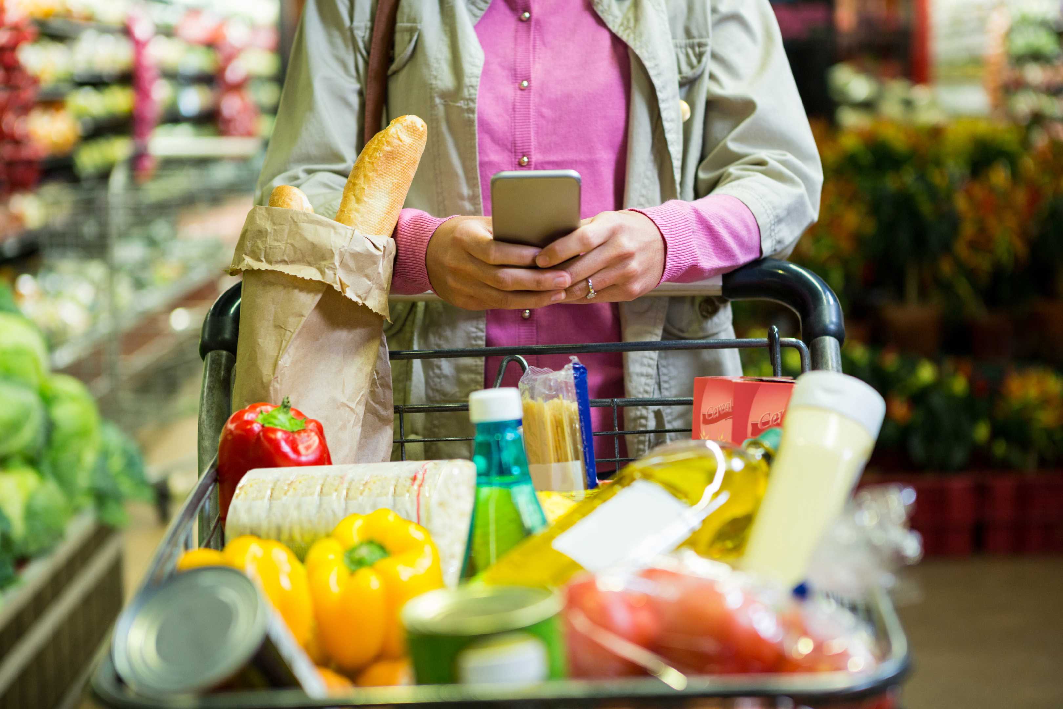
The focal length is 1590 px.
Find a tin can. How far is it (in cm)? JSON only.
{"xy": [207, 639], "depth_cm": 99.1}
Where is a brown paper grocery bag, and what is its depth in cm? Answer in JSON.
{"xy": [317, 326], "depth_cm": 143.9}
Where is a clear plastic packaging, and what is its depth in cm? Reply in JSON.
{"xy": [705, 625], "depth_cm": 97.4}
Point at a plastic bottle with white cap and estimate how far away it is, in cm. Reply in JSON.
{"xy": [812, 471], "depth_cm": 110.7}
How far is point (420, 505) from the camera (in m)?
1.215
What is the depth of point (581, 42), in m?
1.775
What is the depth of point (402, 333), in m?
1.804
